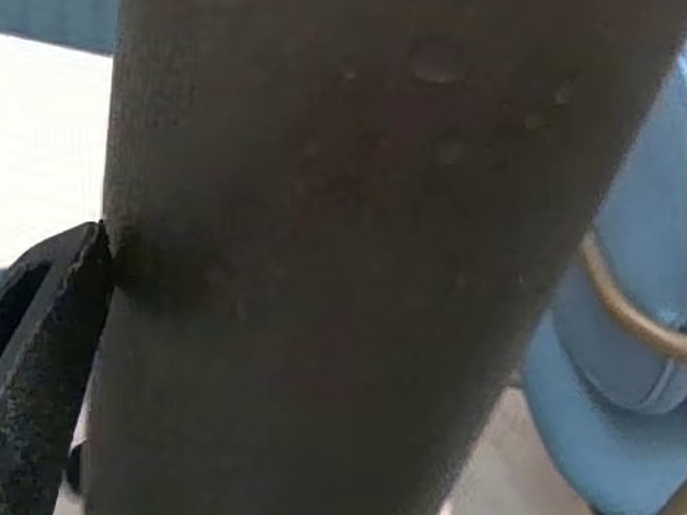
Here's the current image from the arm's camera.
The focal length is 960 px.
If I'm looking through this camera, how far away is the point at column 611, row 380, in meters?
0.779
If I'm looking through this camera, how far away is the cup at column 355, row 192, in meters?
0.110
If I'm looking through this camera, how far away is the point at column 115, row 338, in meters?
0.138
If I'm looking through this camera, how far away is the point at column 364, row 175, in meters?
0.108
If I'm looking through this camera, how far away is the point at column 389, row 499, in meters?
0.137
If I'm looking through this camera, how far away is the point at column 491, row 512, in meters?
1.270
